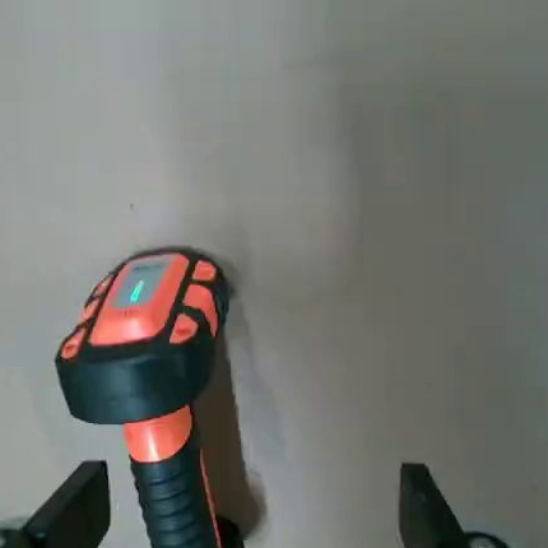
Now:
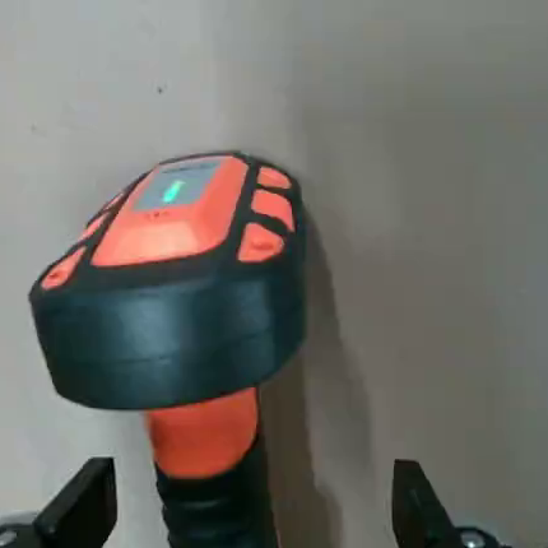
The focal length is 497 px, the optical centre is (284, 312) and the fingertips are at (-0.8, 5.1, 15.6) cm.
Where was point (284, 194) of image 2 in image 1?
[207, 284]
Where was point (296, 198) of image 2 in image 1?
[219, 279]
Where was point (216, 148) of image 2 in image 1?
[169, 244]
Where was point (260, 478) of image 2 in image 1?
[191, 461]
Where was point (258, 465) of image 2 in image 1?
[194, 450]
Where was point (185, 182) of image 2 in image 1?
[145, 283]
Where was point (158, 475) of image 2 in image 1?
[131, 460]
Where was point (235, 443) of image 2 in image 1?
[178, 437]
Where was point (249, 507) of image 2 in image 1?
[187, 477]
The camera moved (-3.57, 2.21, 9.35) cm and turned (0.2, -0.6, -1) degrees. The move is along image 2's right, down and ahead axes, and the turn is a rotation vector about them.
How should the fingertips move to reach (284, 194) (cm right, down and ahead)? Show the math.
Same point in image 1: (207, 284)
Lens distortion: small
Corrected for the turn = (207, 284) rotated by (-0.2, 0.6, 1) degrees = (213, 284)
Parallax in y = 284 - 194 = 90 px
Pixels from centre = 284 - 312 = -28 px
Depth = (focal length * move down - pixels from centre * move ahead) / parallax = (497 * 2.21 - (-28) * 9.35) / 90 = (1098.37 - (-261.8)) / 90 = 1360.17 / 90 = 15.1 cm
Right of the camera = (x - centre x) * depth / focal length = (284 - 284) * 15.1 / 497 = 0.0 cm
Down from the camera = (y - centre y) * depth / focal length = (194 - 312) * 15.1 / 497 = -3.6 cm
From the fingertips = (right, down, depth) - fingertips = (0.0, -3.6, 15.1) - (-0.8, 5.1, 15.6) = (0.8, -8.7, -0.5) cm
Between the fingers? no
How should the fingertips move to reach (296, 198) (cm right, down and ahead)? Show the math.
Same point in image 1: (219, 279)
Lens distortion: small
Corrected for the turn = (219, 279) rotated by (-0.2, 0.6, 1) degrees = (225, 280)
Parallax in y = 280 - 198 = 82 px
Pixels from centre = 280 - 312 = -32 px
Depth = (focal length * move down - pixels from centre * move ahead) / parallax = (497 * 2.21 - (-32) * 9.35) / 82 = (1098.37 - (-299.2)) / 82 = 1397.57 / 82 = 17.0 cm
Right of the camera = (x - centre x) * depth / focal length = (296 - 284) * 17.0 / 497 = 0.4 cm
Down from the camera = (y - centre y) * depth / focal length = (198 - 312) * 17.0 / 497 = -3.9 cm
From the fingertips = (right, down, depth) - fingertips = (0.4, -3.9, 17.0) - (-0.8, 5.1, 15.6) = (1.2, -9.0, 1.4) cm
Between the fingers? no
